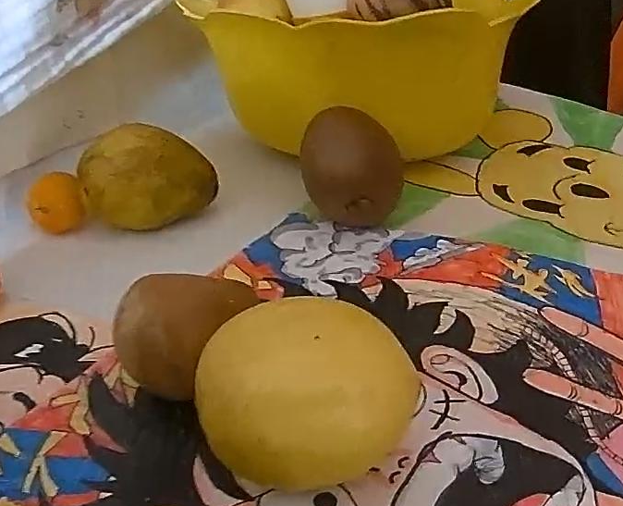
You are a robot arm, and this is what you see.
Q: Estimate how far from the lens the yellow bowl seen at (357, 70) is.
A: 13.6 in
Q: Find which of the point at (191, 237) and the point at (346, 480) lies farther from the camera.
A: the point at (191, 237)
Q: Find a green-yellow mango and give the pixel.
A: (147, 177)
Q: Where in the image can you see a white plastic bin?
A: not in frame
Q: Where in the image can you see a kiwi?
A: (350, 165)
Q: Next: depth of the point at (433, 290) minus depth of the point at (299, 432).
A: 4.7 in
